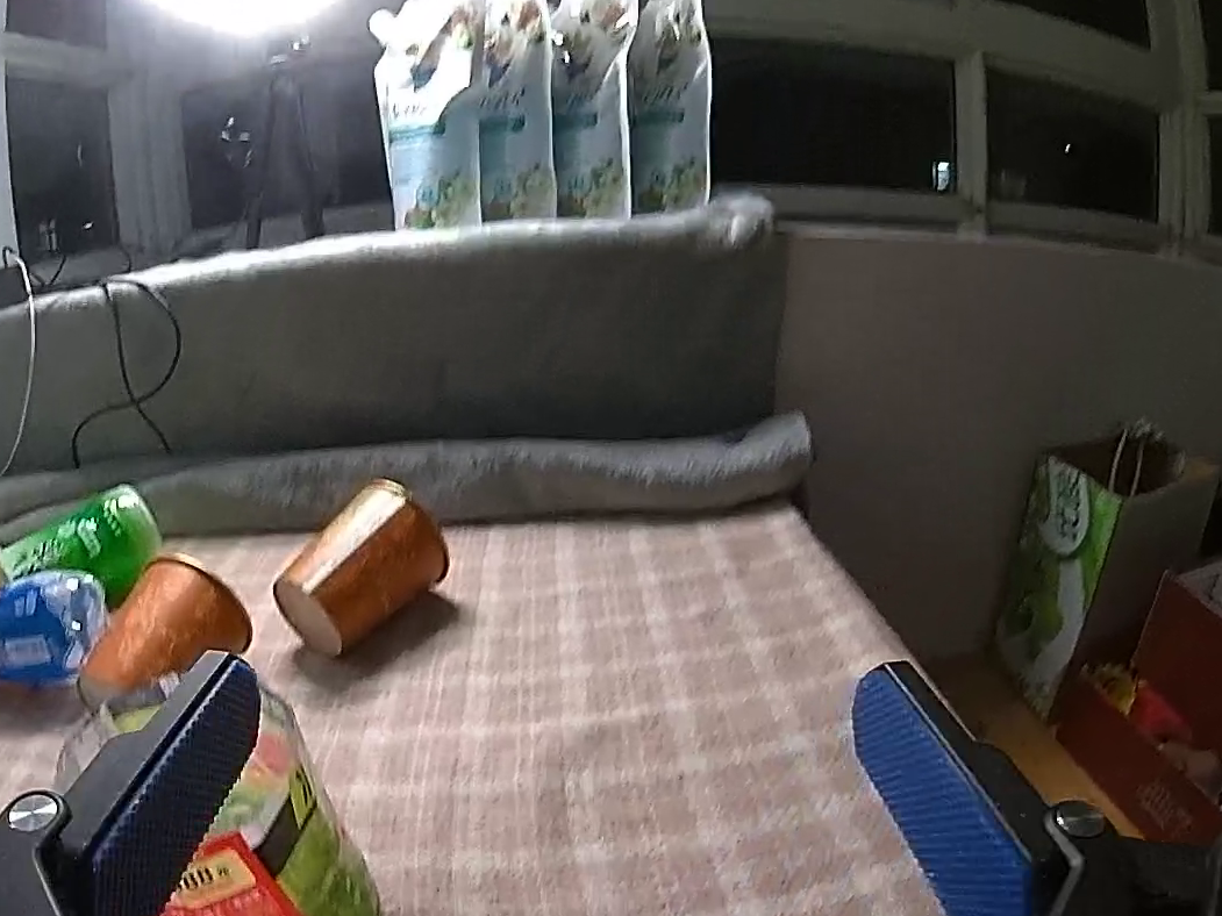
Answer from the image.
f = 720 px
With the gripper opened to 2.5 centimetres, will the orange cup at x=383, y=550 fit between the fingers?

No

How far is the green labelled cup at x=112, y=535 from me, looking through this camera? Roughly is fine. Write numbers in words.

Forty-one centimetres

